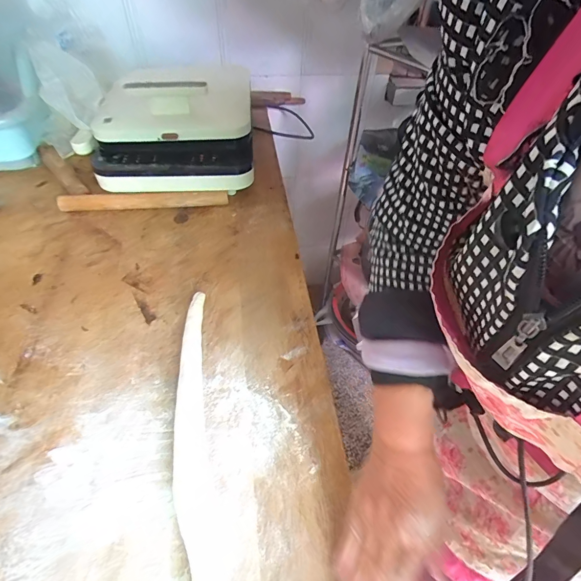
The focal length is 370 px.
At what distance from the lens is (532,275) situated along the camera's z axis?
5.71 inches

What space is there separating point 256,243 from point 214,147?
0.196m

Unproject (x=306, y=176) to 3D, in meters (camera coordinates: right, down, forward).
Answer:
(0.054, -0.378, 1.234)

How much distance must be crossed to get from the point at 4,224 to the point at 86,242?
6.82 inches

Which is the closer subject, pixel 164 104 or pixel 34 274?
pixel 34 274

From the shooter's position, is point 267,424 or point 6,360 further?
point 6,360

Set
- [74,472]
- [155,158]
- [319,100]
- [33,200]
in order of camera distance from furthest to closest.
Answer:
[319,100], [33,200], [155,158], [74,472]

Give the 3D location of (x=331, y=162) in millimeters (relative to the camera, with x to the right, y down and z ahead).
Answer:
(133, -417, 1216)

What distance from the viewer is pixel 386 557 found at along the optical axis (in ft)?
1.071

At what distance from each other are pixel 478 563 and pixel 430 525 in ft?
1.020

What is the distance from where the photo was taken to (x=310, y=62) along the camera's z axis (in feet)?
3.203

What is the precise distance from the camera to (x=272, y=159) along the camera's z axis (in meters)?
0.812

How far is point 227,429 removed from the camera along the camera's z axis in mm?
429

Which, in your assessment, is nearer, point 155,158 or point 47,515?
point 47,515

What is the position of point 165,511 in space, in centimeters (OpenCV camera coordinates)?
(-12.5, 22.1, 37.3)

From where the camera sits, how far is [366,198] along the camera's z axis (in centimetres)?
89.4

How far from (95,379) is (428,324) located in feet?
1.316

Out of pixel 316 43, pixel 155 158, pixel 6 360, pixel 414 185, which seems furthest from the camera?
pixel 316 43

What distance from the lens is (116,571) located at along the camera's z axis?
0.341 metres

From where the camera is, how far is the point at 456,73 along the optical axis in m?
0.216

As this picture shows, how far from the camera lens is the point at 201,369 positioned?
0.477m

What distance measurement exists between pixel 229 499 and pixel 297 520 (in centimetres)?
7.2

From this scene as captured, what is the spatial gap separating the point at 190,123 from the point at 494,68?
587mm
